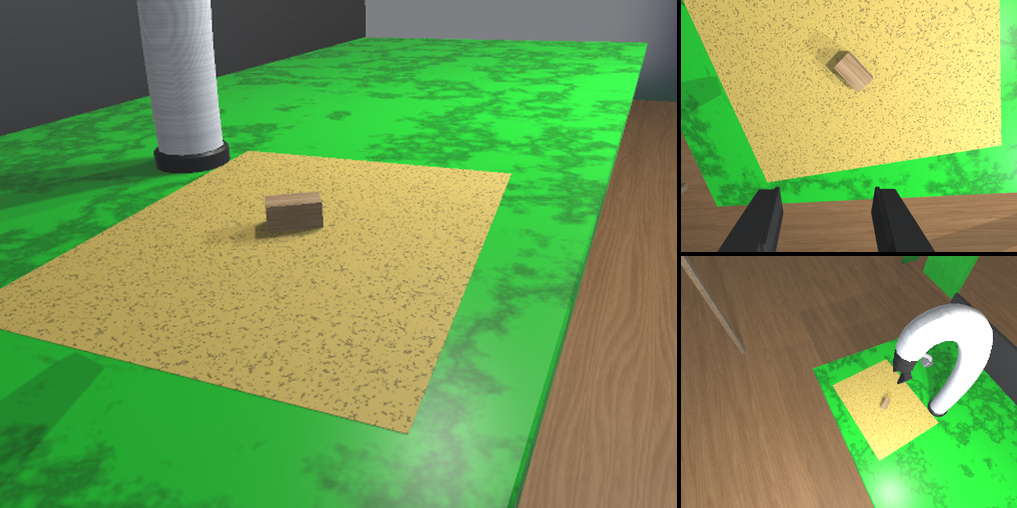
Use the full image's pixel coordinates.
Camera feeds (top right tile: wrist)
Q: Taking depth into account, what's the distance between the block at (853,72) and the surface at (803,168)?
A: 20.5 cm
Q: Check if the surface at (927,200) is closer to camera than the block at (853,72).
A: no
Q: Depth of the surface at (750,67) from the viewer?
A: 35.3 cm
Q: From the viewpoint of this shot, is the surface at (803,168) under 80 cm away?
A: yes
